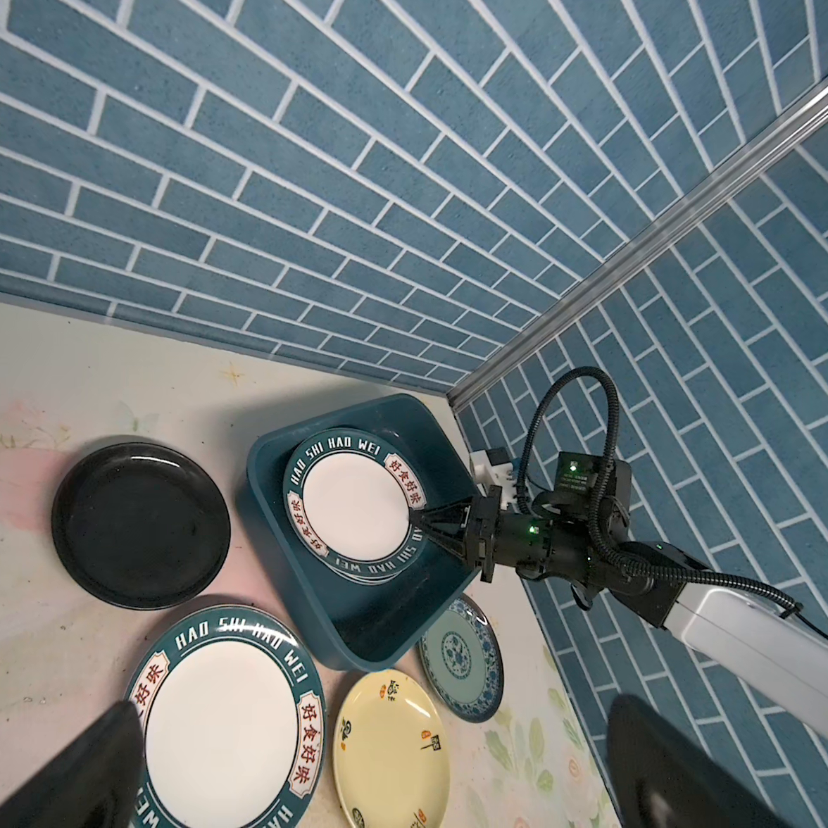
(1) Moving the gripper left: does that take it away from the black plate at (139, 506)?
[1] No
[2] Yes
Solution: [1] No
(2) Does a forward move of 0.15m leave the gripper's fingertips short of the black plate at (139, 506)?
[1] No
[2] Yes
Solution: [2] Yes
